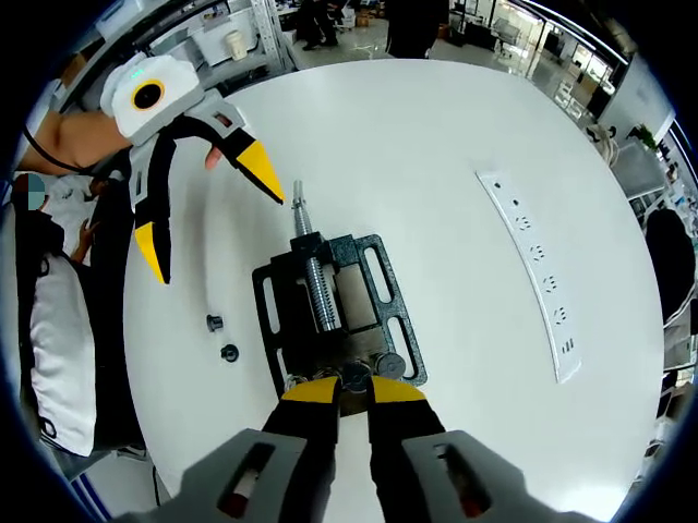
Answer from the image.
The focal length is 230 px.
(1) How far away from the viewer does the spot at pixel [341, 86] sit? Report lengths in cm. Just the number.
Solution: 34.9
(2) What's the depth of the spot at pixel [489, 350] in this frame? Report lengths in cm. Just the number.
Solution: 19.2
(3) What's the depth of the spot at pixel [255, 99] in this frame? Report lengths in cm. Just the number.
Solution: 35.9
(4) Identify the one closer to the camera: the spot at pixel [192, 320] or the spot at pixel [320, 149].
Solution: spot at pixel [192, 320]
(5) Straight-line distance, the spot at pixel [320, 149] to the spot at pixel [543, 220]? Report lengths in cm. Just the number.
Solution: 33.0
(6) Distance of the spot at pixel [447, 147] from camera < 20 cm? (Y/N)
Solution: N
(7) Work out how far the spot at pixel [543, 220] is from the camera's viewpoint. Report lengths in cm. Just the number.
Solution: 23.5
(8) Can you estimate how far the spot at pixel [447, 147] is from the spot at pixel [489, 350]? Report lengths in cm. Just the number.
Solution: 27.1
